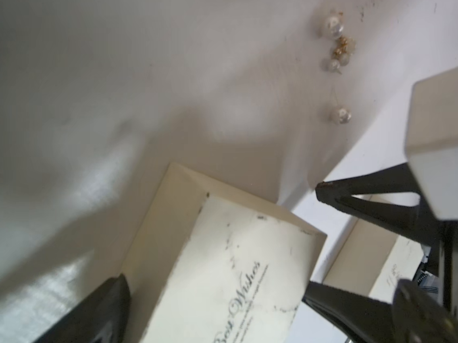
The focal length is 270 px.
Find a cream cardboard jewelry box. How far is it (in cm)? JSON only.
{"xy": [219, 264], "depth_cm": 9.6}
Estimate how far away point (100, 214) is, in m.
0.10
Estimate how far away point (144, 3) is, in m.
0.09
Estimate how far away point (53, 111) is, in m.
0.08
